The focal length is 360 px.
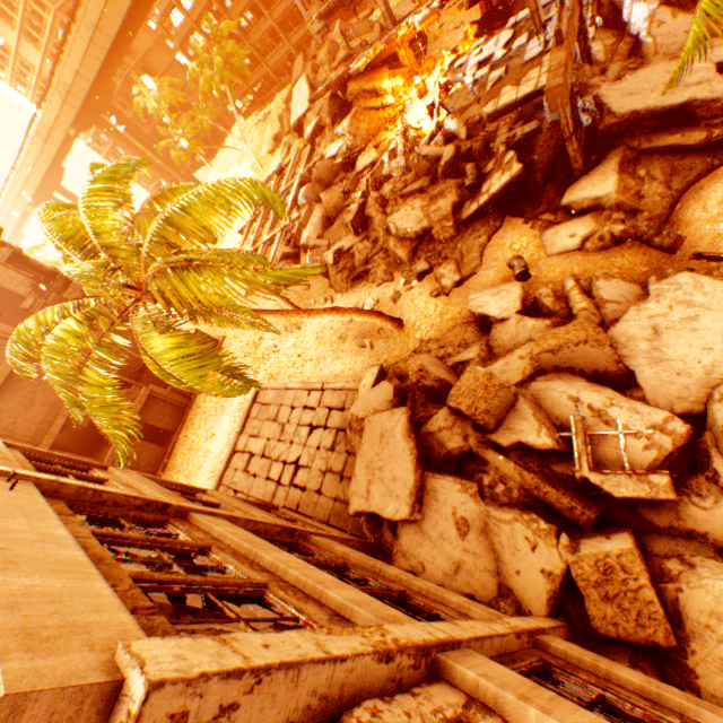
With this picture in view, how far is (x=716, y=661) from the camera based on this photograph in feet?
16.9

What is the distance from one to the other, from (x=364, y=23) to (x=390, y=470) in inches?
1421

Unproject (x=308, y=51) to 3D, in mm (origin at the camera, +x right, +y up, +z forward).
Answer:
(-5935, 35036, 40844)

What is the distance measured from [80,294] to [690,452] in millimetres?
26267

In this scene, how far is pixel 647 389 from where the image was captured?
776cm

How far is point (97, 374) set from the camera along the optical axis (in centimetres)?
934

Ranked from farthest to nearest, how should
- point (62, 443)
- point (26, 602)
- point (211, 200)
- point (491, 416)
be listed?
point (62, 443) > point (211, 200) > point (491, 416) > point (26, 602)

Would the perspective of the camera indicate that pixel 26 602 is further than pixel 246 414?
No

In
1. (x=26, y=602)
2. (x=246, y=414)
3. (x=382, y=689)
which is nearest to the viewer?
(x=26, y=602)

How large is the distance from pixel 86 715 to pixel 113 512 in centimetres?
482

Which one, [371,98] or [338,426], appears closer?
[338,426]

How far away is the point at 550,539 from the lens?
671 cm

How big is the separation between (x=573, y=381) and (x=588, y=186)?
7.15m

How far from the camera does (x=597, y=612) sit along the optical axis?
5906 millimetres

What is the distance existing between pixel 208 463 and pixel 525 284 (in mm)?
17653

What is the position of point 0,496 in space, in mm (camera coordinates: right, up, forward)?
(-3764, -1408, 3770)

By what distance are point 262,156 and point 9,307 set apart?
36.2 metres

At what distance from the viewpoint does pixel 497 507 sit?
803cm

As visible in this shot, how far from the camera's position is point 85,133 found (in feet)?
229

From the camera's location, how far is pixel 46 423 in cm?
1909

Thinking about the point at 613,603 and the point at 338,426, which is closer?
the point at 613,603

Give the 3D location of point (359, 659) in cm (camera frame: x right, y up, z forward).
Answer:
(-1, -201, 244)

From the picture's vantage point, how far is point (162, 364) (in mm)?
8828
